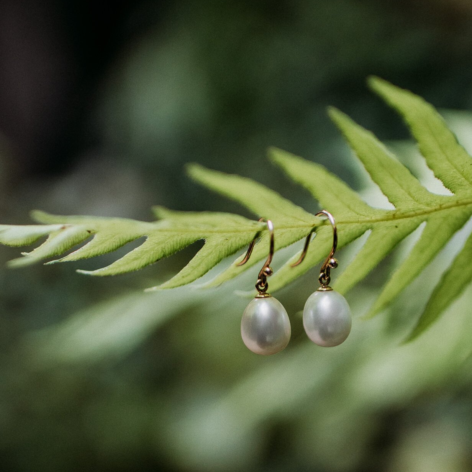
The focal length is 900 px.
Length of the gold hook located at (267, 263) (longest side)?
Answer: About 1.3 cm.
So how far away from us is the white pearl located at (327, 318) in this picture?
Answer: 14.5 cm or so.
What's the physical length of the pearl earring located at (264, 309)?
Answer: Approximately 2.1 cm.
Distance between the white pearl located at (327, 318) and the gold hook located at (267, 263) please
Answer: That's roughly 1.3 cm.
Longest side of the gold ear wire located at (328, 259) — how long?
Answer: Around 1.3 cm, longest side.
